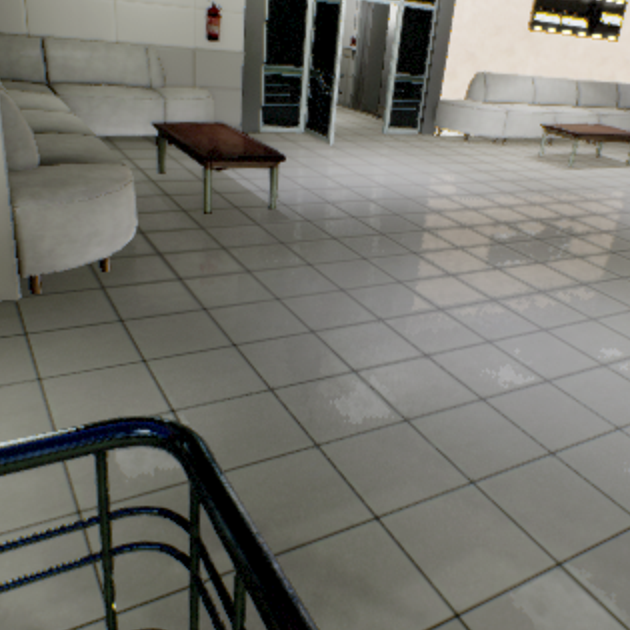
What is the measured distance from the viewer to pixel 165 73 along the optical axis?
343 inches

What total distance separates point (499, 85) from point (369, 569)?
10499mm

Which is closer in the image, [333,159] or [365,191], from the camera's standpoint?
[365,191]

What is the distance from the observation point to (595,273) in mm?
5320

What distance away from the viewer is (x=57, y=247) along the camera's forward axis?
13.2 ft

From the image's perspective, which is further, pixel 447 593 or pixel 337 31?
pixel 337 31

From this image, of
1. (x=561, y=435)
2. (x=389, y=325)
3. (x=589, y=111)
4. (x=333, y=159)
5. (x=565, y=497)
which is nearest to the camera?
(x=565, y=497)

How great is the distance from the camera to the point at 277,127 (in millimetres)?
9788

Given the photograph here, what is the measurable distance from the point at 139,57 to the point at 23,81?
55.1 inches

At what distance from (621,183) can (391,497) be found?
7.96 metres

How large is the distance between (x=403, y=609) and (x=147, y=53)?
7.92m

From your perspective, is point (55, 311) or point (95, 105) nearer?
point (55, 311)

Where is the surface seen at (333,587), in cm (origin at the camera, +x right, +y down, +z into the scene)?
(7, 93, 223)

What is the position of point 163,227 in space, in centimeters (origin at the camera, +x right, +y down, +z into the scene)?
(-124, -74, 544)

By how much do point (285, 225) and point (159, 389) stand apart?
2822 mm

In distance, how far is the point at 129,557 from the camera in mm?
2303

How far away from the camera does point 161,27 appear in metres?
8.44

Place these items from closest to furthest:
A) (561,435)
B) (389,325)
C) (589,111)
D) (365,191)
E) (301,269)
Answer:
(561,435)
(389,325)
(301,269)
(365,191)
(589,111)

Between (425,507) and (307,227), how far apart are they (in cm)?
357

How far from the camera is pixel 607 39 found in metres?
12.0

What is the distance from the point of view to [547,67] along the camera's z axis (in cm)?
1165

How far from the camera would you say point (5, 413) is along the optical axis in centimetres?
300

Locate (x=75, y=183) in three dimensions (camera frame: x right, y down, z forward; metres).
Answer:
(-1.49, -0.84, 4.14)
